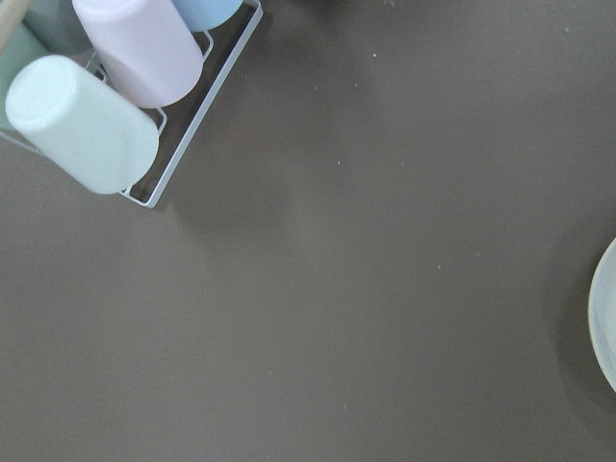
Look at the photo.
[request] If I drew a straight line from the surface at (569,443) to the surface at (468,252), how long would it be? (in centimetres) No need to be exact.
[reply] Best guess: 18 centimetres.
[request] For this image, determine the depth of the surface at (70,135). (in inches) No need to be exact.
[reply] Estimated at 12 inches.
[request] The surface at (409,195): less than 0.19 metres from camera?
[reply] no
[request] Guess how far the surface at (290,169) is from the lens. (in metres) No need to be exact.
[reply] I'd say 0.44 metres.
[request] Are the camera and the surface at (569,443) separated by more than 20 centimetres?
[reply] yes
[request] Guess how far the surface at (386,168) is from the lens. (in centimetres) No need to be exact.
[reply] 43 centimetres.
